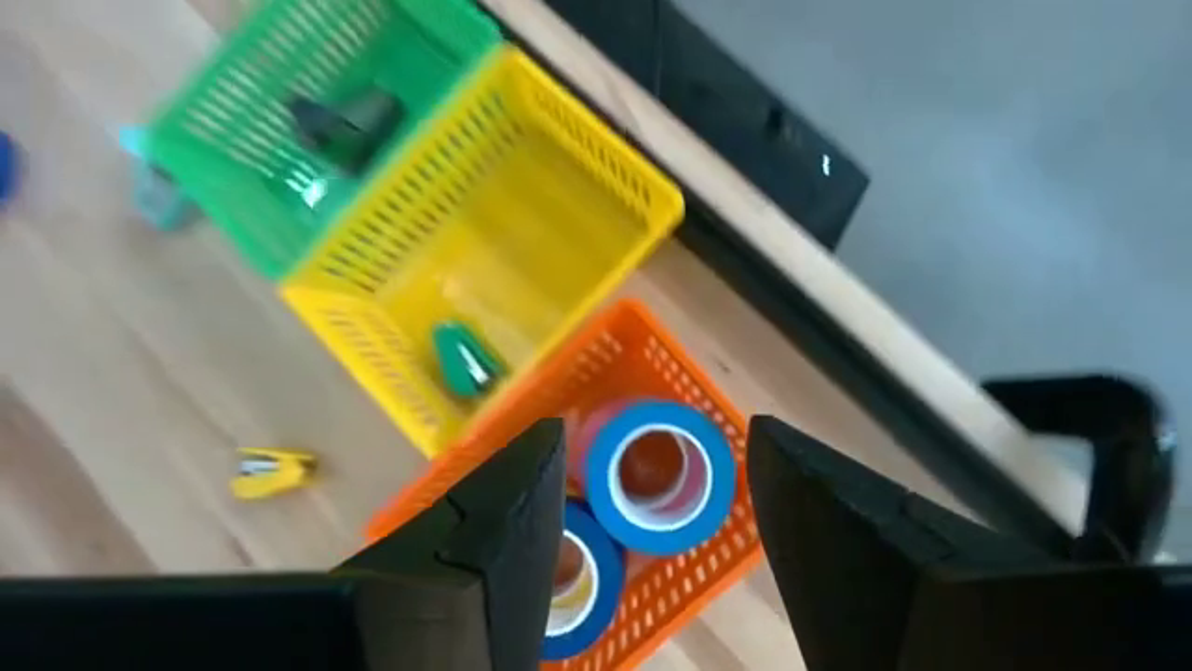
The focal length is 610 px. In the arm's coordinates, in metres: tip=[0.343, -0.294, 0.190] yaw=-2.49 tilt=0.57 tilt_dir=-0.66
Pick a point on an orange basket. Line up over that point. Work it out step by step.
Orange basket: pixel (623, 360)
Where the gripper would land: (689, 445)
Gap right in the picture ≈ -0.033 m
Gap up in the picture ≈ 0.042 m
Picture right, in the arm's axes = (cos(yaw), sin(yaw)) = (cos(-2.49), sin(-2.49)) = (-0.795, -0.606)
Picture up, in the arm's axes = (-sin(yaw), cos(yaw)) = (0.606, -0.795)
Move = gap right × picture right + gap up × picture up = -0.033 × (-0.795, -0.606) + 0.042 × (0.606, -0.795) = (0.052, -0.013) m
Goal = tip + move = (0.343, -0.294) + (0.052, -0.013) = (0.395, -0.307) m
Distance to move = √(0.052² + (-0.013)²) = 0.054 m
Already lined up (within 0.02 m)? 0.054 ≥ 0.02, so no
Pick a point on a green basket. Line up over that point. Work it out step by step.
Green basket: pixel (317, 49)
Where the gripper would land: (689, 445)
Gap right in the picture ≈ -0.195 m
Gap up in the picture ≈ 0.209 m
Picture right, in the arm's axes = (cos(yaw), sin(yaw)) = (cos(-2.49), sin(-2.49)) = (-0.795, -0.606)
Picture up, in the arm's axes = (-sin(yaw), cos(yaw)) = (0.606, -0.795)
Move = gap right × picture right + gap up × picture up = -0.195 × (-0.795, -0.606) + 0.209 × (0.606, -0.795) = (0.282, -0.048) m
Goal = tip + move = (0.343, -0.294) + (0.282, -0.048) = (0.625, -0.342) m
Distance to move = √(0.282² + (-0.048)²) = 0.286 m
Already lined up (within 0.02 m)? 0.286 ≥ 0.02, so no
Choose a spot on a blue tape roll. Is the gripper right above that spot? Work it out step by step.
Blue tape roll: pixel (656, 534)
Where the gripper would land: (689, 445)
Gap right in the picture ≈ -0.013 m
Gap up in the picture ≈ -0.033 m
Picture right, in the arm's axes = (cos(yaw), sin(yaw)) = (cos(-2.49), sin(-2.49)) = (-0.795, -0.606)
Picture up, in the arm's axes = (-sin(yaw), cos(yaw)) = (0.606, -0.795)
Move = gap right × picture right + gap up × picture up = -0.013 × (-0.795, -0.606) + (-0.033) × (0.606, -0.795) = (-0.010, 0.034) m
Goal = tip + move = (0.343, -0.294) + (-0.010, 0.034) = (0.333, -0.260) m
Distance to move = √((-0.010)² + 0.034²) = 0.035 m
Lined up (within 0.02 m)? 0.035 ≥ 0.02, so no
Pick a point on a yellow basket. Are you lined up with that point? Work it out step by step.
Yellow basket: pixel (507, 220)
Where the gripper would land: (689, 445)
Gap right in the picture ≈ -0.094 m
Gap up in the picture ≈ 0.117 m
Picture right, in the arm's axes = (cos(yaw), sin(yaw)) = (cos(-2.49), sin(-2.49)) = (-0.795, -0.606)
Picture up, in the arm's axes = (-sin(yaw), cos(yaw)) = (0.606, -0.795)
Move = gap right × picture right + gap up × picture up = -0.094 × (-0.795, -0.606) + 0.117 × (0.606, -0.795) = (0.146, -0.036) m
Goal = tip + move = (0.343, -0.294) + (0.146, -0.036) = (0.489, -0.330) m
Distance to move = √(0.146² + (-0.036)²) = 0.150 m
Lined up (within 0.02 m)? 0.150 ≥ 0.02, so no
